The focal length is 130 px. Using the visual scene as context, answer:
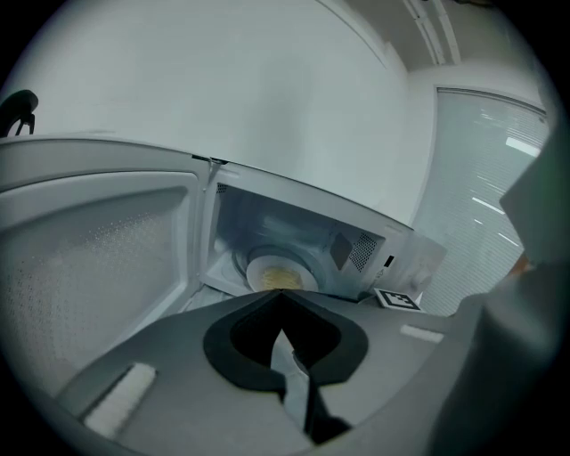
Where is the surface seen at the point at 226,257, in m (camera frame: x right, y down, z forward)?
(-0.132, 0.072, 0.292)

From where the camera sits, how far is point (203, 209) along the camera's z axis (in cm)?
18.1

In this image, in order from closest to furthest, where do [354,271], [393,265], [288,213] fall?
[393,265]
[354,271]
[288,213]

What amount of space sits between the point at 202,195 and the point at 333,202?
0.582 feet

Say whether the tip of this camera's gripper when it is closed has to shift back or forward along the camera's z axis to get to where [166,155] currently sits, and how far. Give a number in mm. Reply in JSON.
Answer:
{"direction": "back", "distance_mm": 23}

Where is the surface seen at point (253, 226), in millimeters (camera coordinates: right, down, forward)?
(-105, 0, 454)

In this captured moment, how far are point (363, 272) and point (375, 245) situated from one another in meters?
0.053

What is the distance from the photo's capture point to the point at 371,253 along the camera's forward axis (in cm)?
21.2

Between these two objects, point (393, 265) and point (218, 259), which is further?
point (218, 259)

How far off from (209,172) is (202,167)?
17mm

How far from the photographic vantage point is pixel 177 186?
115 millimetres

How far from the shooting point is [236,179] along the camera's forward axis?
0.174 metres

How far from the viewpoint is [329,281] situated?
0.321 metres

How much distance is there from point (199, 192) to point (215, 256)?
0.161m

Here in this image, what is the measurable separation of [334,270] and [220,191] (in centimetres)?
31.3

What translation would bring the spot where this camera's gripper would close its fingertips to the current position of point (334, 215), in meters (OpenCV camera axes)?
(0.062, -0.068, 0.070)

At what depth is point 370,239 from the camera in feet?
0.752

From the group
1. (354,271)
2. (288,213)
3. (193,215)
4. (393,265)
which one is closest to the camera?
(193,215)

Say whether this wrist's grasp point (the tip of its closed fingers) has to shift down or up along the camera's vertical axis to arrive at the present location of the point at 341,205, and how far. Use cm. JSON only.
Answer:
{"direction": "up", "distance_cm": 8.2}

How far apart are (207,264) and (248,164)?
0.195 m

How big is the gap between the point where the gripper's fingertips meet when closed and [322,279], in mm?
269

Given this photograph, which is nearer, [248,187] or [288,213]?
[248,187]

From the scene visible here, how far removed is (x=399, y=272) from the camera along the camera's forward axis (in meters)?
0.199

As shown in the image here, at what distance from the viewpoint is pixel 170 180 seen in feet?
0.336

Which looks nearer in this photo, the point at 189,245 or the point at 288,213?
the point at 189,245

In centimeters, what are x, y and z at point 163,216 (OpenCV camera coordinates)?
(-12.6, -1.0, 11.3)

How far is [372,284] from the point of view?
0.217 metres
